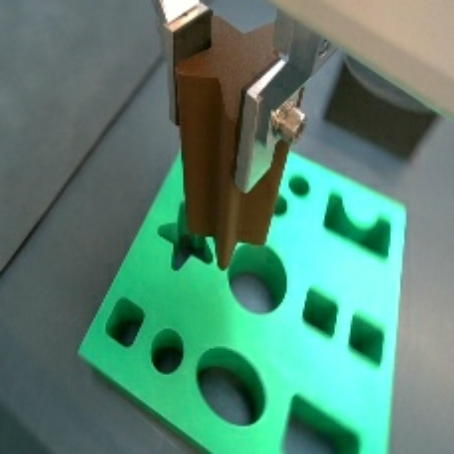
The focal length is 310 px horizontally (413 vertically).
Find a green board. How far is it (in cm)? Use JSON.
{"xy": [329, 265], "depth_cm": 28.3}
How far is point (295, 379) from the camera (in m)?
0.241
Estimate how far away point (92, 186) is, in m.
0.375
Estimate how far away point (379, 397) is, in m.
0.237
